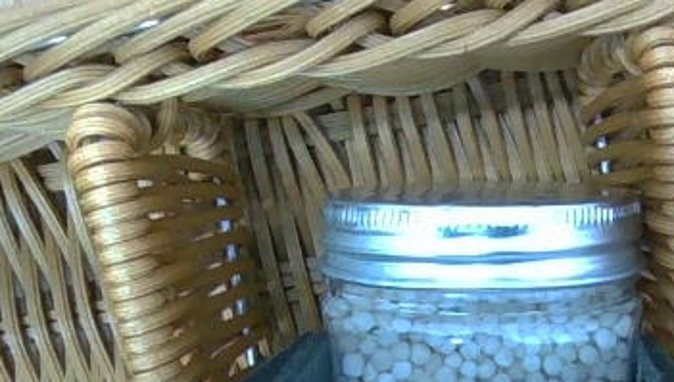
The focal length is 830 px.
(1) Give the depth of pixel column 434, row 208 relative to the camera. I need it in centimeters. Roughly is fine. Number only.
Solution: 12
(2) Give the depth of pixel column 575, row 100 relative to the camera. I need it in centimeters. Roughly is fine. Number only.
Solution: 17
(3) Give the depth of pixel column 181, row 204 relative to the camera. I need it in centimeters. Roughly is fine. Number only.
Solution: 15
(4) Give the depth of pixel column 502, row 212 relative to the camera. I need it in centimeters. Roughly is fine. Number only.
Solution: 12
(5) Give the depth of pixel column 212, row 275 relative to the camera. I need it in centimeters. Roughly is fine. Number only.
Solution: 16
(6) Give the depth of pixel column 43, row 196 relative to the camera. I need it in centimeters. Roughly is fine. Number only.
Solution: 19
